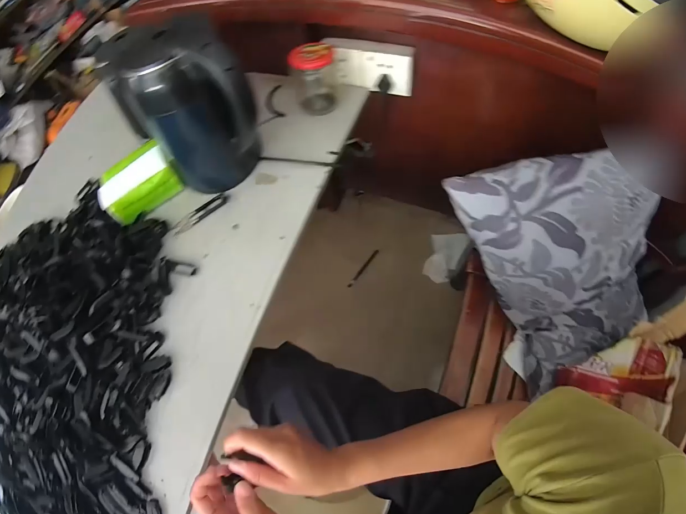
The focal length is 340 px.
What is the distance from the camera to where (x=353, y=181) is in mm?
1120

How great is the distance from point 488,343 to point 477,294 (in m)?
0.101

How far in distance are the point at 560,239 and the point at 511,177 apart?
11.0 cm

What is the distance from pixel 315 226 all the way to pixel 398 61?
0.645 meters

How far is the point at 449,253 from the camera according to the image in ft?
3.354

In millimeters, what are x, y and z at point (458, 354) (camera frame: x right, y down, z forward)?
(221, 190, 615)

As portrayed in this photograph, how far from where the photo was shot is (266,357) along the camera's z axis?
472 millimetres

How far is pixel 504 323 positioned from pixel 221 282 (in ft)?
1.725

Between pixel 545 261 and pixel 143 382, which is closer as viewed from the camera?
pixel 143 382

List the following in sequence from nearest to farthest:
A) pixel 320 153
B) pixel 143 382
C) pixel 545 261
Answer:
pixel 143 382 → pixel 545 261 → pixel 320 153

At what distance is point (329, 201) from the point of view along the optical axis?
1.106m

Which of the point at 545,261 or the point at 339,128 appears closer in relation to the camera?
the point at 545,261

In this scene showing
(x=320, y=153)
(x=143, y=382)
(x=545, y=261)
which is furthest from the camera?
(x=320, y=153)

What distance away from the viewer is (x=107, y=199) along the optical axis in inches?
16.89

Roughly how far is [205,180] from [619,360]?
0.725 meters

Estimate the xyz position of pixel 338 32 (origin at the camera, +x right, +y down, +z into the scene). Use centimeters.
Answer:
(-1.0, -40.0, 51.5)

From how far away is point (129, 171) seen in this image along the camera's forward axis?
0.443m

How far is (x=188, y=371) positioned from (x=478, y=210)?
445mm

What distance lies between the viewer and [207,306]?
430 mm

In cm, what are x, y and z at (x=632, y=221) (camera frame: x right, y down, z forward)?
(41.1, -4.3, 35.4)

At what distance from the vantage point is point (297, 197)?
48.8 cm

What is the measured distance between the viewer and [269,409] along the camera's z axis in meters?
0.424
